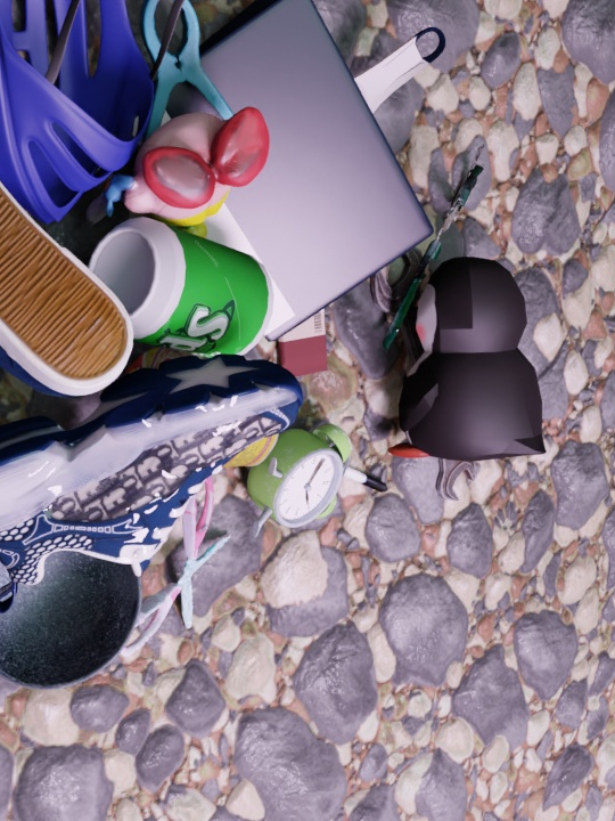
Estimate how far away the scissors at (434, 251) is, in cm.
96.4
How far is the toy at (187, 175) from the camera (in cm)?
77.2
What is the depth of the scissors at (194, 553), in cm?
85.3
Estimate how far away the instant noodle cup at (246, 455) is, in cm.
85.4
